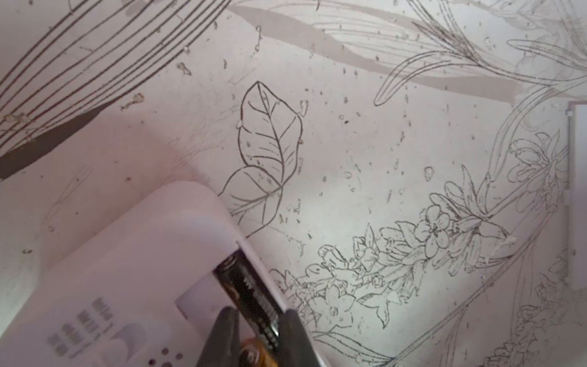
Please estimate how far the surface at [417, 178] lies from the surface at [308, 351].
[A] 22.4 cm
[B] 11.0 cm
B
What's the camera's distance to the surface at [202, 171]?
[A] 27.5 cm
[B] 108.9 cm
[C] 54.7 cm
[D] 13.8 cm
D
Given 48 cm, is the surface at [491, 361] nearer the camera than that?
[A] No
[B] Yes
B
